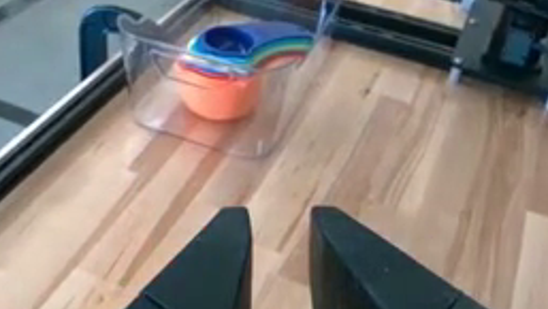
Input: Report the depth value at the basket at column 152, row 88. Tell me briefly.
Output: Roughly 27.1in.
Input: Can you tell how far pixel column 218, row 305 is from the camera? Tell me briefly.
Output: Estimated at 2.9in.
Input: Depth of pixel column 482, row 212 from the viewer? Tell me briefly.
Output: Looks like 24.6in.
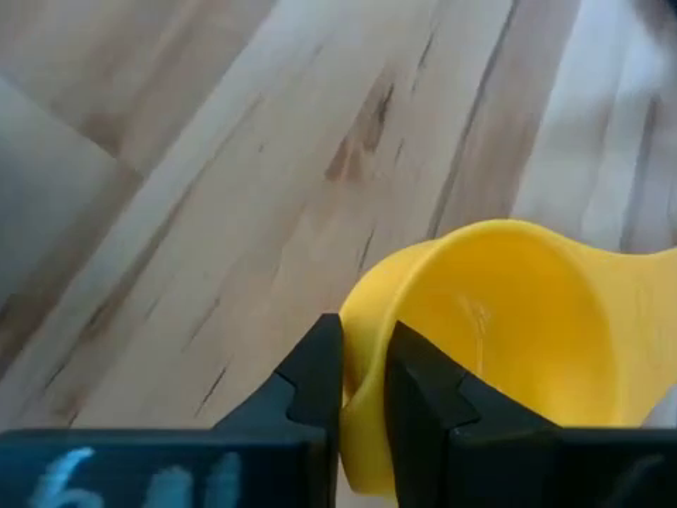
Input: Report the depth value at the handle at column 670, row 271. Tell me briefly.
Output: Roughly 5.6in.
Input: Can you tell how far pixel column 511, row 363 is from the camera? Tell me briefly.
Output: Estimated at 5.1in.
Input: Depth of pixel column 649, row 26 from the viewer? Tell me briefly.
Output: Looks like 12.9in.
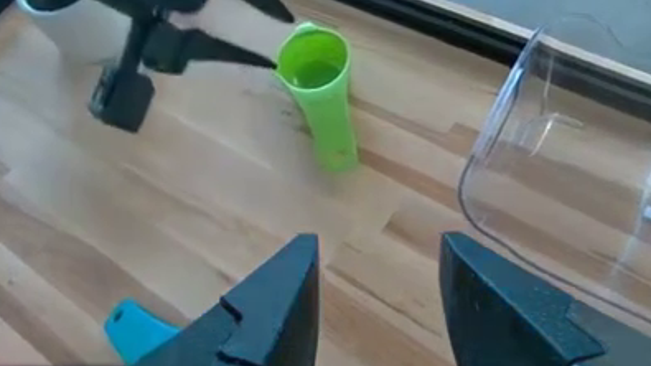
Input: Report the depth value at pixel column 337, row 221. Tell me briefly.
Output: Roughly 17.0in.
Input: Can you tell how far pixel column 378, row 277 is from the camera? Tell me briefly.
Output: Estimated at 16.0in.
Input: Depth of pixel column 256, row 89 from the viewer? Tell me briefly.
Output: Looks like 19.7in.
